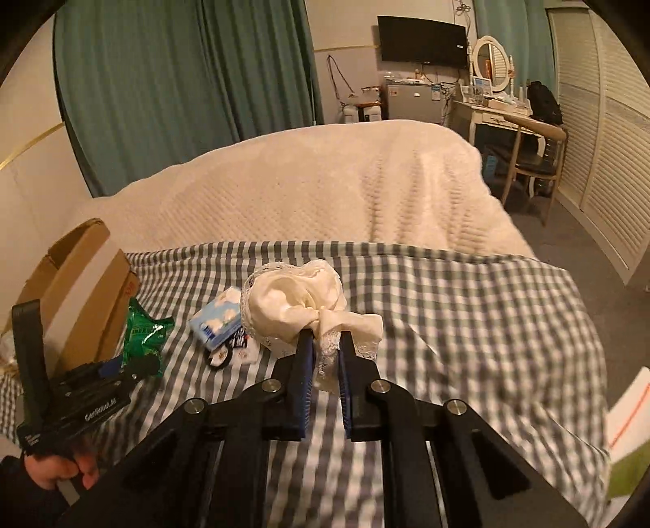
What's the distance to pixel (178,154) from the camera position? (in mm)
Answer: ~1364 mm
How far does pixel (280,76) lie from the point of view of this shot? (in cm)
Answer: ~162.4 cm
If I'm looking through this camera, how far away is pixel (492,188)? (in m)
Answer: ~1.623 m
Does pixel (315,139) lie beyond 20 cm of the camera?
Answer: yes
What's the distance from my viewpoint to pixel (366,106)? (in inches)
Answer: ~55.8 in
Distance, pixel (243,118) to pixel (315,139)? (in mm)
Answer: ~1975 mm
